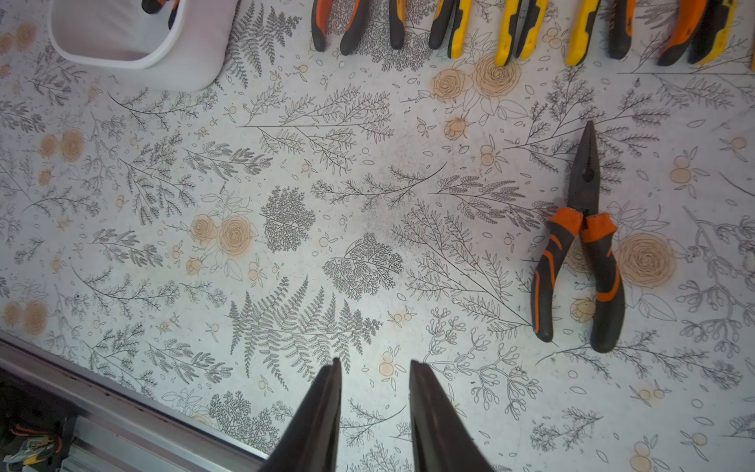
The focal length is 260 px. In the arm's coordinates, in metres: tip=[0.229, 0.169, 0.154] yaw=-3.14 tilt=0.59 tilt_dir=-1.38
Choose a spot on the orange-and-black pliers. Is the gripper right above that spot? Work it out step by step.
Orange-and-black pliers: pixel (578, 217)
Where the gripper would land: (393, 310)
Error right in the picture ≈ 0.142 m
Error up in the picture ≈ 0.074 m
Picture right, in the arm's axes = (cos(yaw), sin(yaw)) = (cos(-3.14), sin(-3.14)) = (-1.000, -0.002)
Picture up, in the arm's axes = (-sin(yaw), cos(yaw)) = (0.002, -1.000)
Move = error right × picture right + error up × picture up = 0.142 × (-1.000, -0.002) + 0.074 × (0.002, -1.000) = (-0.142, -0.074) m
New position = tip + move = (0.229, 0.169) + (-0.142, -0.074) = (0.087, 0.095) m
Length of the move = √((-0.142)² + (-0.074)²) = 0.160 m
Lined up (within 0.02 m)? 0.160 ≥ 0.02, so no
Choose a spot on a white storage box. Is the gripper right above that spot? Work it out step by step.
White storage box: pixel (103, 33)
Where the gripper would land: (393, 310)
Error right in the picture ≈ -0.314 m
Error up in the picture ≈ 0.266 m
Picture right, in the arm's axes = (cos(yaw), sin(yaw)) = (cos(-3.14), sin(-3.14)) = (-1.000, -0.002)
Picture up, in the arm's axes = (-sin(yaw), cos(yaw)) = (0.002, -1.000)
Move = error right × picture right + error up × picture up = -0.314 × (-1.000, -0.002) + 0.266 × (0.002, -1.000) = (0.315, -0.265) m
New position = tip + move = (0.229, 0.169) + (0.315, -0.265) = (0.544, -0.096) m
Length of the move = √(0.315² + (-0.265)²) = 0.412 m
Lined up (within 0.02 m)? 0.412 ≥ 0.02, so no
